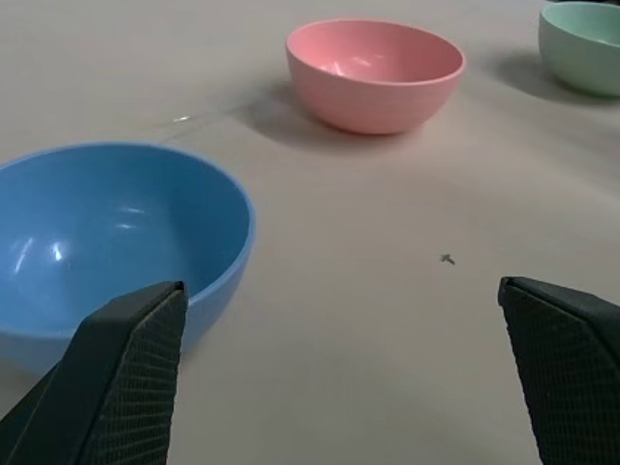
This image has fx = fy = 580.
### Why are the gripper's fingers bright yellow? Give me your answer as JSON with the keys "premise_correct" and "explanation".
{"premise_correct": false, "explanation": "The gripper's fingers aren't bright yellow; they are dark, close to black, with a ridged texture."}

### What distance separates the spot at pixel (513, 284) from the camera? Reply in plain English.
The image puts the spot at pixel (513, 284) at a depth of 0.099m.

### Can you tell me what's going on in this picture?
Blue, pink and pale green bowls sit on a light-coloured surface, with two dark, ridged gripper fingers reaching in from the bottom of the view.

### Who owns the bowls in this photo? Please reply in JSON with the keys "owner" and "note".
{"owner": null, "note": "The photo can't show who owns the bowls, so I can't tell."}

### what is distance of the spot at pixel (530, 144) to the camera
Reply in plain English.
The spot at pixel (530, 144) sits 0.435m from the camera.

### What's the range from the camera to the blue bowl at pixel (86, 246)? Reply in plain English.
In camera coordinates, the blue bowl at pixel (86, 246) has a depth of 0.279m.

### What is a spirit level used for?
It's used to check whether a surface is perfectly horizontal or vertical.

